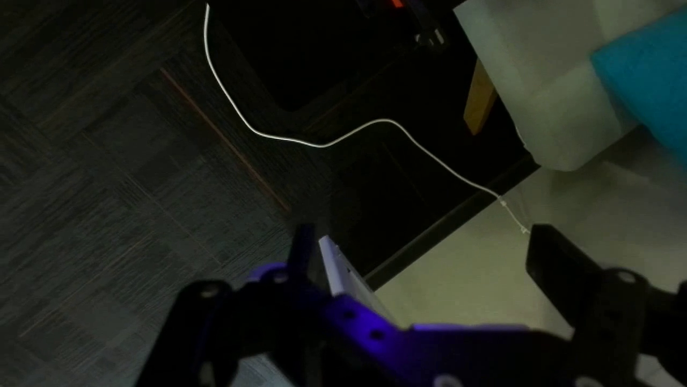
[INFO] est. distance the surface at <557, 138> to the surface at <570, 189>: 0.33 metres
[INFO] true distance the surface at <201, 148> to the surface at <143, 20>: 0.40 metres
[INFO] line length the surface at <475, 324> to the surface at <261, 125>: 0.90 metres
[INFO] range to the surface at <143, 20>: 1.16 metres
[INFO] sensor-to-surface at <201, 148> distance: 1.31 metres
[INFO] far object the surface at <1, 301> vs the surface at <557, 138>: The surface at <1, 301>
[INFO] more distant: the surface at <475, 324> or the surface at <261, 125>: The surface at <261, 125>
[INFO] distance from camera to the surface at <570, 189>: 1.26 metres
